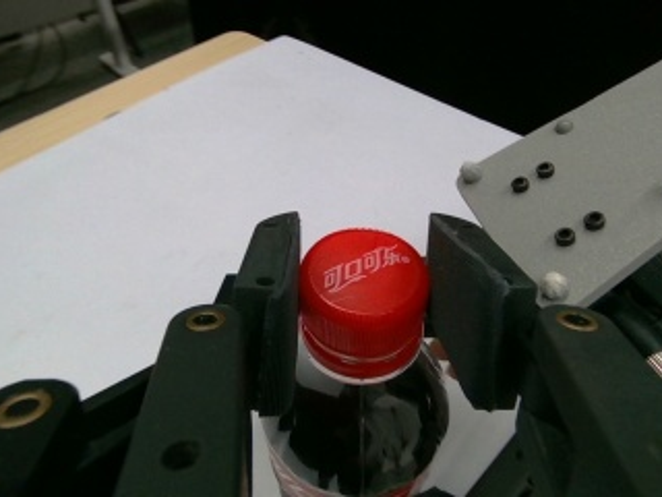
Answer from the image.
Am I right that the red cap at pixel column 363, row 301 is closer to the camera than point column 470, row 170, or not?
yes
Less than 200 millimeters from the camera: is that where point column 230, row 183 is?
no
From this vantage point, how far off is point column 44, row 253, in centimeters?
approximately 36.2 centimeters
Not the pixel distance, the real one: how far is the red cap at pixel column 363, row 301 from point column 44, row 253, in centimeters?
approximately 35.9 centimeters
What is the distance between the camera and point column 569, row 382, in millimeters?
approximately 61 millimeters
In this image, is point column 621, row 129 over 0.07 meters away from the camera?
yes
